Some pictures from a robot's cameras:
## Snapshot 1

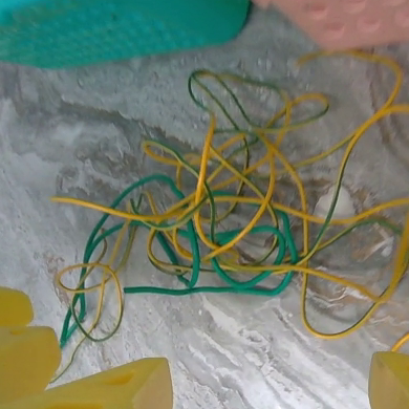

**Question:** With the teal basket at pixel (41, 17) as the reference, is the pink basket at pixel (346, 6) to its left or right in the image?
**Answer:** right

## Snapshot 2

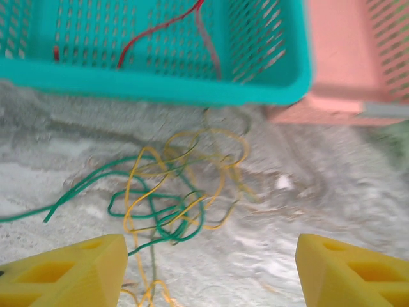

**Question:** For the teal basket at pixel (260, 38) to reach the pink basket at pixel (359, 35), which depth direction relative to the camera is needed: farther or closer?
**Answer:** farther

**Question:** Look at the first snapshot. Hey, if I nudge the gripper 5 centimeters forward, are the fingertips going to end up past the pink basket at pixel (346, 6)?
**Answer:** nope

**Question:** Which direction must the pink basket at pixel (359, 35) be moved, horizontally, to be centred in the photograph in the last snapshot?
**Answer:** left

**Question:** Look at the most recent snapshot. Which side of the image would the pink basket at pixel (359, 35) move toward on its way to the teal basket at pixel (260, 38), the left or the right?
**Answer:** left

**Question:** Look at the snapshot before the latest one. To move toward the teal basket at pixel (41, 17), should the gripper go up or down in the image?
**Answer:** up

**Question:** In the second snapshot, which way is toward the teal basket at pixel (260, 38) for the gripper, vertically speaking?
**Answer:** up

